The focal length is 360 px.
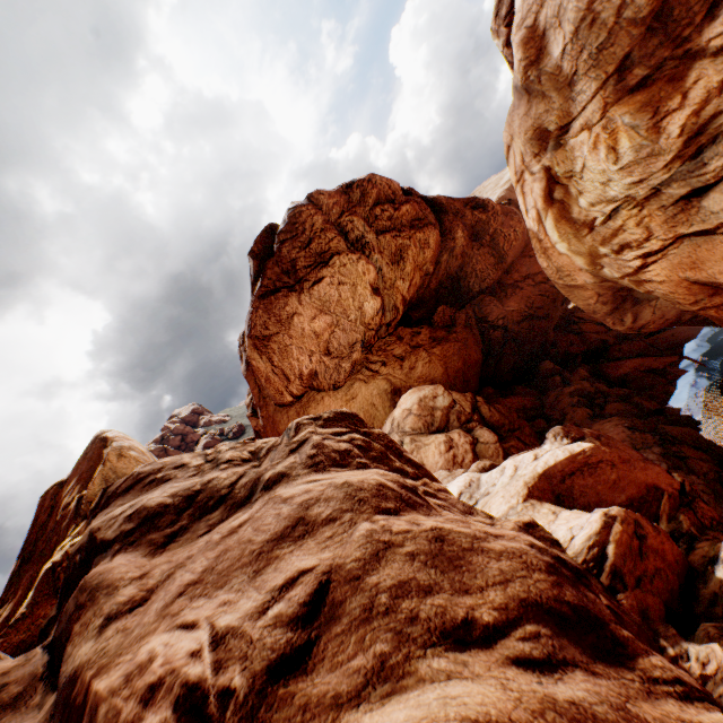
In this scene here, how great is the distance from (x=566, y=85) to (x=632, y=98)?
3.17 m

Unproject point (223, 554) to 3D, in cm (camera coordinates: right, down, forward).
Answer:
(-289, 402, 754)

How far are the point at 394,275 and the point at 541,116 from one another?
15990 mm

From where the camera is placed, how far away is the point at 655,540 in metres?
9.48

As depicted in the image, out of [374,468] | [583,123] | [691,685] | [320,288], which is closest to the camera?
[691,685]

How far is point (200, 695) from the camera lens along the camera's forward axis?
469 centimetres

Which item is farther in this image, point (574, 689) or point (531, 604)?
point (531, 604)

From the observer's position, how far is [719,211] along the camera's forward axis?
1129 centimetres

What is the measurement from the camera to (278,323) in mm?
30547

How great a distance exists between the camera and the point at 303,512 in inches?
324

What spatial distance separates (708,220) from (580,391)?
2524 cm

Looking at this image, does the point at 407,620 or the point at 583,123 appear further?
the point at 583,123

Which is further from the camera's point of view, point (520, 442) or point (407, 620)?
point (520, 442)

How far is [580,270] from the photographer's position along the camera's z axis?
17.8 meters

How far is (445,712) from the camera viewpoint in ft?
13.0

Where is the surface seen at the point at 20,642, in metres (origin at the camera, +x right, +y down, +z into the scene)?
(-15.84, 13.06, 16.81)

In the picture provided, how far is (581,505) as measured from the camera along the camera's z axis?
1156 centimetres

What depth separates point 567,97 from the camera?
14.9 m

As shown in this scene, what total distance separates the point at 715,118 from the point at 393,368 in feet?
83.8

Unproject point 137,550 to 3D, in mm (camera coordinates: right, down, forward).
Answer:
(-5820, 4911, 9383)

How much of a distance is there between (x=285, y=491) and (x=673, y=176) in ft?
52.5

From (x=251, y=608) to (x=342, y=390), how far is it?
88.4 ft

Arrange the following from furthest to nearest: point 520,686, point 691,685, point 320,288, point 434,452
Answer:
point 320,288 > point 434,452 > point 691,685 > point 520,686
